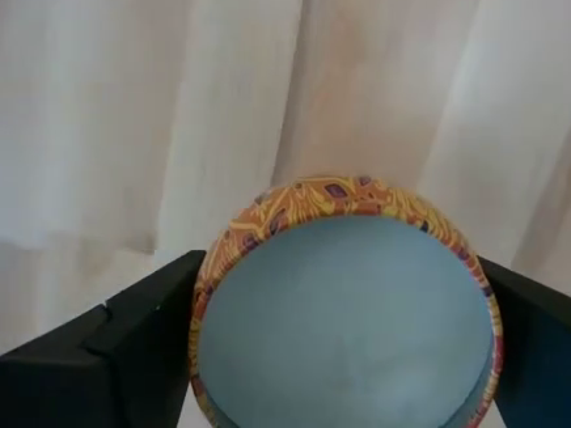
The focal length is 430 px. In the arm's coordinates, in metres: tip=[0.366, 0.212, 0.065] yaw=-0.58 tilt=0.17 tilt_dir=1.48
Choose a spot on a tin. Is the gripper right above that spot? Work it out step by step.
Tin: pixel (346, 309)
Where the gripper would land: (333, 270)
Gap right in the picture ≈ 0.003 m
Gap up in the picture ≈ 0.002 m
Picture right, in the arm's axes = (cos(yaw), sin(yaw)) = (cos(-0.58), sin(-0.58)) = (0.836, -0.548)
Picture up, in the arm's axes = (-sin(yaw), cos(yaw)) = (0.548, 0.836)
Move = gap right × picture right + gap up × picture up = 0.003 × (0.836, -0.548) + 0.002 × (0.548, 0.836) = (0.004, 0.000) m
Target = tip + move = (0.366, 0.212) + (0.004, 0.000) = (0.370, 0.212) m
Distance to move = √(0.004² + 0.000²) = 0.004 m
Lined up (within 0.02 m)? 0.004 < 0.02, so yes
